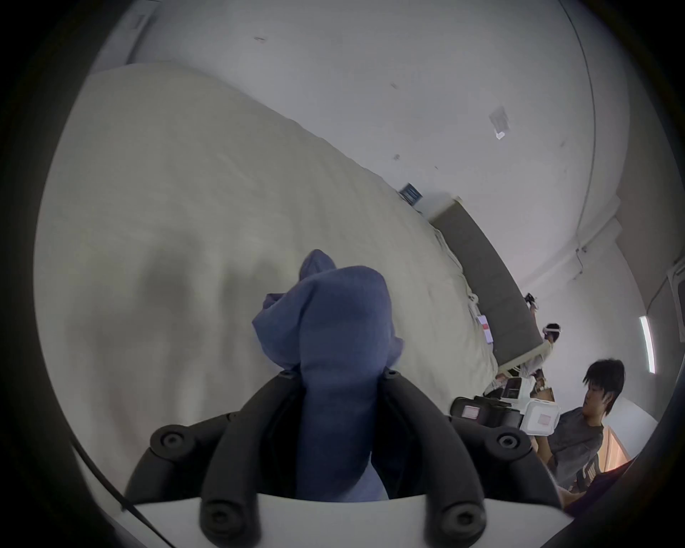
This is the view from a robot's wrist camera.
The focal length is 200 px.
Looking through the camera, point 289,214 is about 12.4 in away.
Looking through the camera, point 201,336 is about 5.6 in away.
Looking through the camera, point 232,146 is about 11.8 in away.
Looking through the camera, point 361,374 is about 3.4 in away.
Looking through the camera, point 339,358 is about 3.5 in away.
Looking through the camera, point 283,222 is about 11.6 in away.
